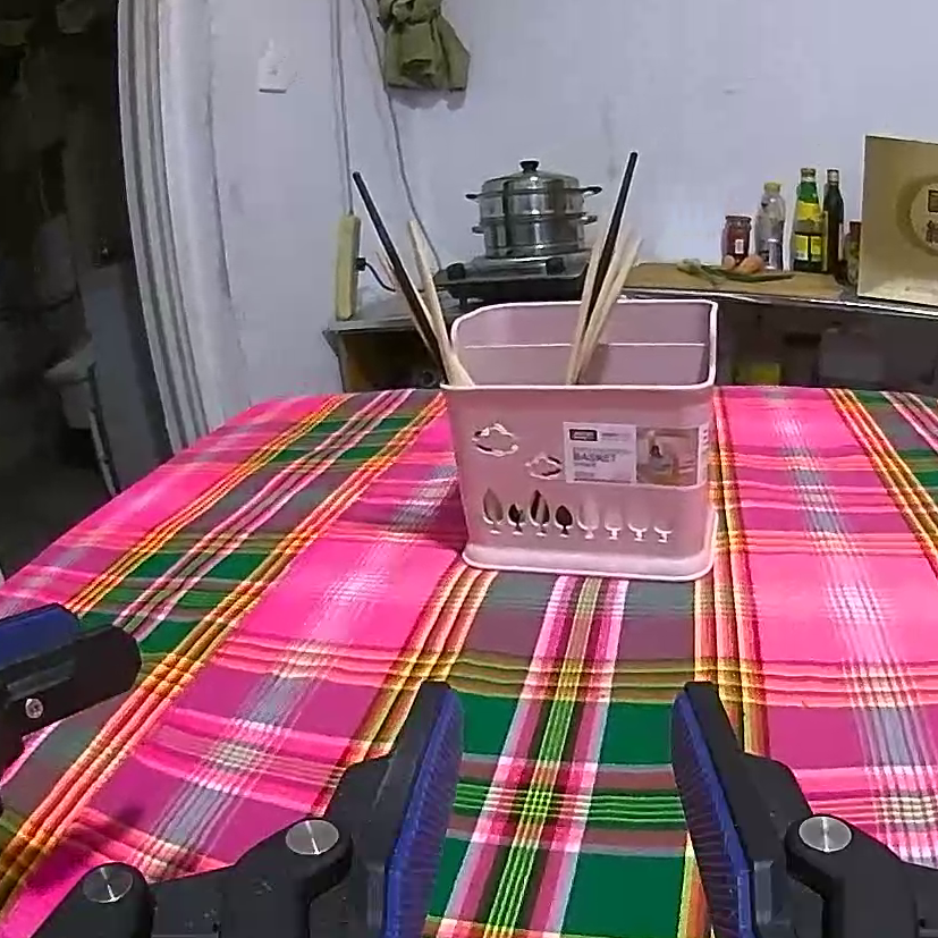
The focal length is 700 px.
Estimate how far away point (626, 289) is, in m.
1.266
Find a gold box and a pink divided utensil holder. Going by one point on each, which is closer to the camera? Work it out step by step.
Gold box: at (935, 204), depth ≈ 101.9 cm
Pink divided utensil holder: at (594, 476), depth ≈ 37.0 cm
Compare the depths: 37.0 < 101.9
Closer: pink divided utensil holder
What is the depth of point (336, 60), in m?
1.295
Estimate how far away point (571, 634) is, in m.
0.343
